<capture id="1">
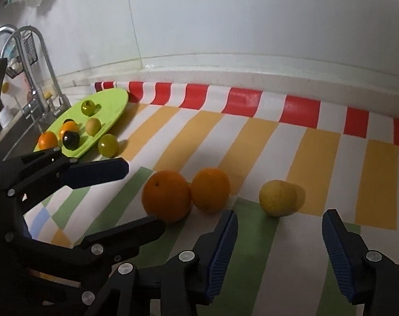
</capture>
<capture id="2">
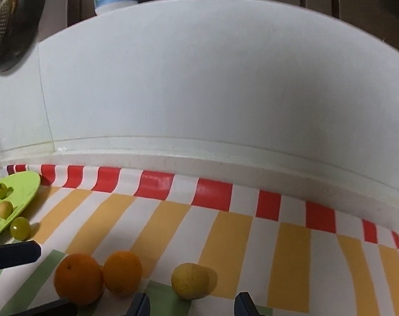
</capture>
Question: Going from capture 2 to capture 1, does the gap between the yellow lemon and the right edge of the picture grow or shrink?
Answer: shrink

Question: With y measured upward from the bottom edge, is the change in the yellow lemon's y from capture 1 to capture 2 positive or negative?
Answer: negative

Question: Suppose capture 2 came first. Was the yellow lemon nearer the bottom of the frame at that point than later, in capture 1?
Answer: yes

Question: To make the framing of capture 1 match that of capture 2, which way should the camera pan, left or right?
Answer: right

